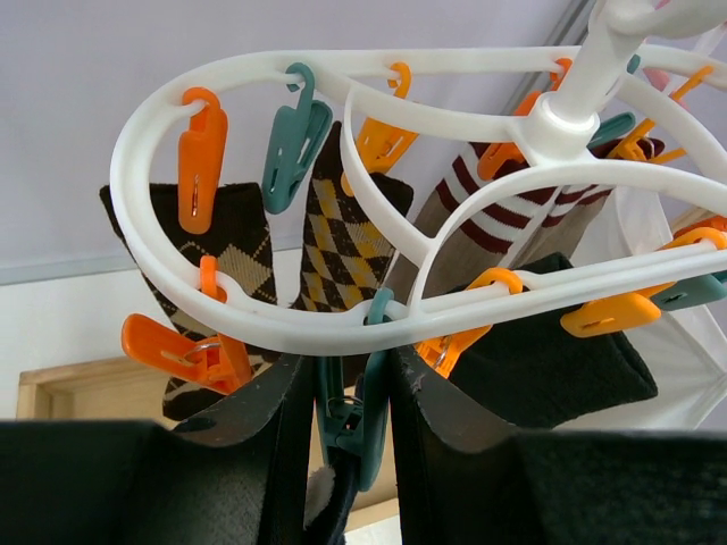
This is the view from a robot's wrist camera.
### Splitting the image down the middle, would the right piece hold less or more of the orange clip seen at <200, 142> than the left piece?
less

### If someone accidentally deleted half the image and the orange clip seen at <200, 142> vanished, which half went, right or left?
left

